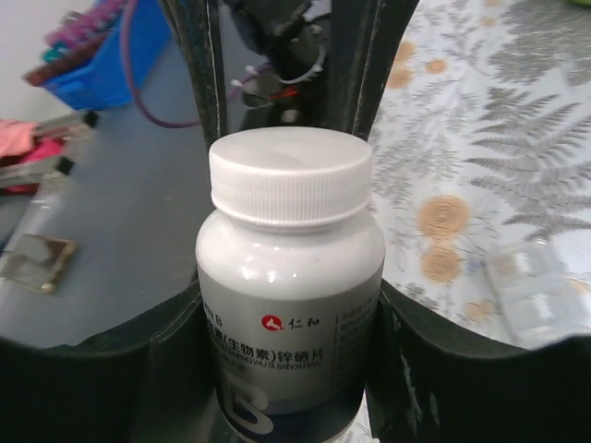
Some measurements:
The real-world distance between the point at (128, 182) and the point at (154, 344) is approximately 52.5 cm.
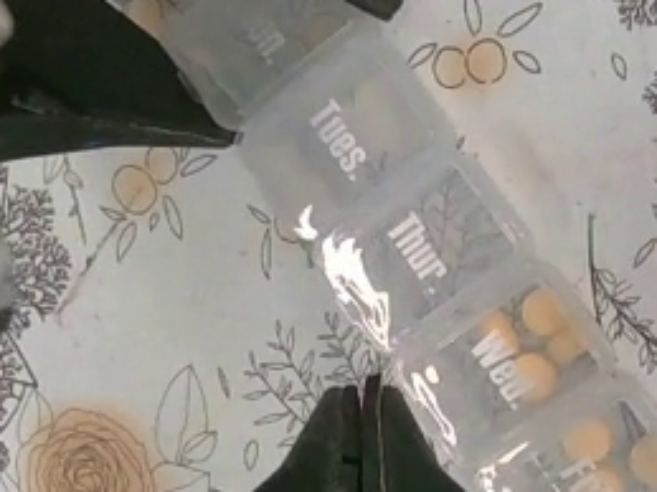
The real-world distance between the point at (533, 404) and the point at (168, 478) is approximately 9.4 cm.
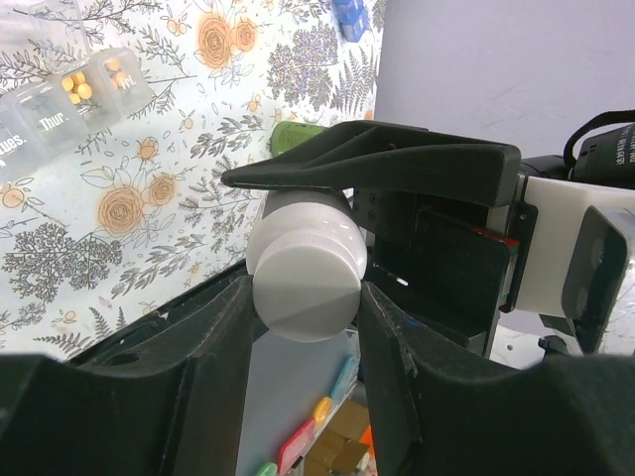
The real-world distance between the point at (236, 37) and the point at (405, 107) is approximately 39.6 cm.
